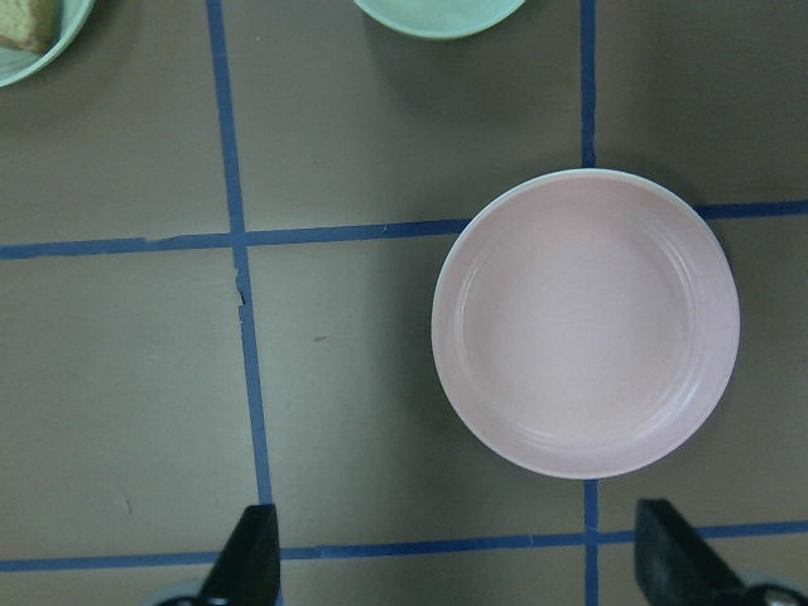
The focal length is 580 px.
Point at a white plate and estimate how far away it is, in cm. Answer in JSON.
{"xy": [587, 318], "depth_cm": 41.1}
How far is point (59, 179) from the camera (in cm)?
40.7
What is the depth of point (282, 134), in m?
0.401
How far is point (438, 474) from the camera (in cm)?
43.9
